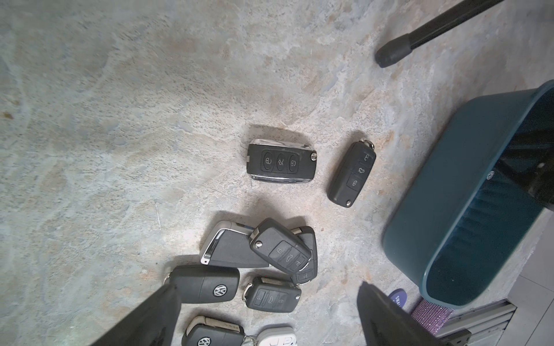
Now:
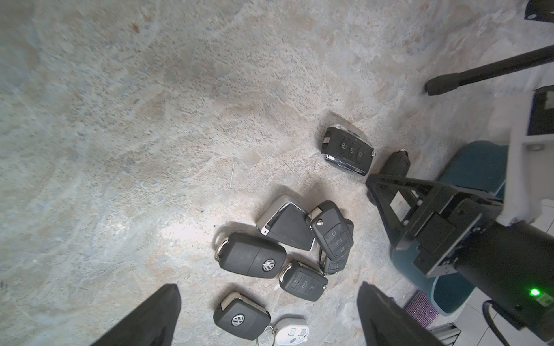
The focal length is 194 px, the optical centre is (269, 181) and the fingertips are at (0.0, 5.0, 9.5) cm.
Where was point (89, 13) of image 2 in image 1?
out of view
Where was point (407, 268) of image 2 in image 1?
[401, 262]
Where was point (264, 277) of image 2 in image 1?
[220, 301]
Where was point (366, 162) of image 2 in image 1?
[305, 169]
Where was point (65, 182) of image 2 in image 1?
[2, 259]
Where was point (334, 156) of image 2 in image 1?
[259, 175]
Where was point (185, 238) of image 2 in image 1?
[130, 279]
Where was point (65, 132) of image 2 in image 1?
out of view
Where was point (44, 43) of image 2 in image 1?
out of view
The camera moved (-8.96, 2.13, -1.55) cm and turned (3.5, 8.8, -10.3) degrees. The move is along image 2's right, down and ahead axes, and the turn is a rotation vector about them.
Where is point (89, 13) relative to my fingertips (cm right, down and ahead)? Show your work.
In image 1: out of view, so can't triangulate
Depth by eye ≈ 10.1 cm
Right of the camera ≈ -9.4 cm
Down from the camera ≈ -8.2 cm
Offset = (right, down, depth) - fingertips = (-9.4, -8.2, 10.1) - (0.0, 5.0, 9.5) = (-9.4, -13.2, 0.6) cm
Would the fingertips close on that exact spot? no
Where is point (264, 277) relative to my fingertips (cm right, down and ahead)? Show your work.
In image 1: (220, 301)
Lens distortion: small
Without the rotation = (220, 301) rotated by (-3.5, -8.8, 10.3) degrees = (159, 312)
Parallax in x = 159 - 264 = -105 px
Pixels from centre = 159 - 269 = -110 px
Depth = (focal length · move right - pixels from centre · move ahead) / parallax = (194 · (-8.96) - (-110) · (-1.55)) / (-105) = (-1738.24 - 170.5) / (-105) = -1908.74 / (-105) = 18.2 cm
Right of the camera ≈ -0.5 cm
Down from the camera ≈ 8.4 cm
Offset = (right, down, depth) - fingertips = (-0.5, 8.4, 18.2) - (0.0, 5.0, 9.5) = (-0.5, 3.4, 8.7) cm
Would the fingertips close on that exact spot? no
